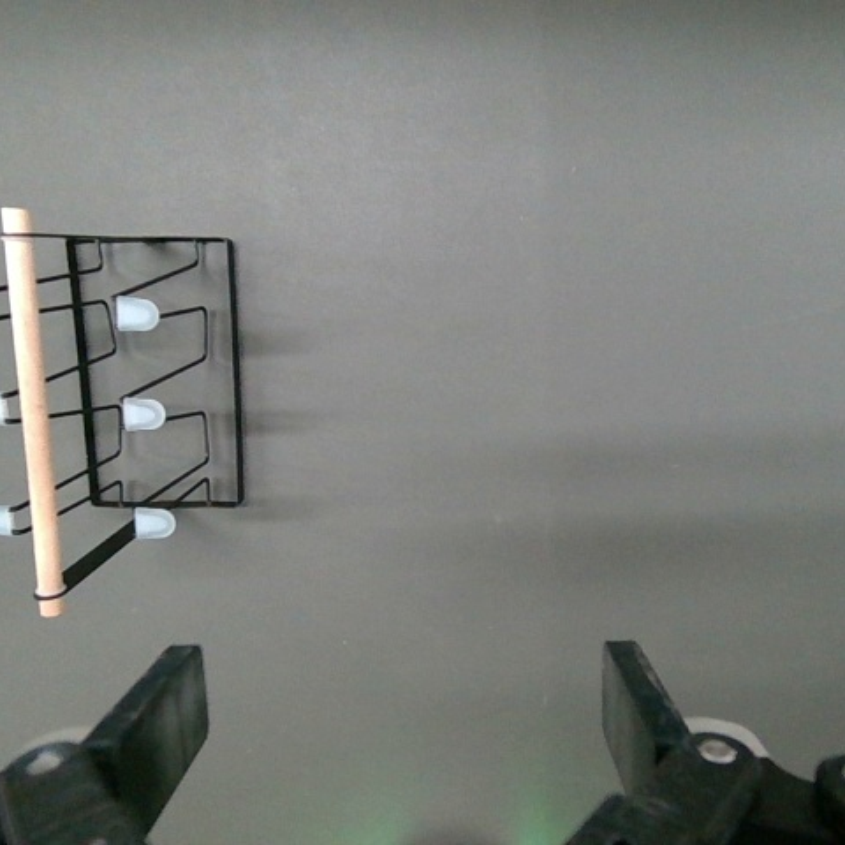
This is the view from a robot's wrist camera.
The horizontal and vertical correction to target the wooden rod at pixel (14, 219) is 0.231 m to the left and 0.160 m up.
The fingertips would come level with the wooden rod after a forward move of 0.226 m.
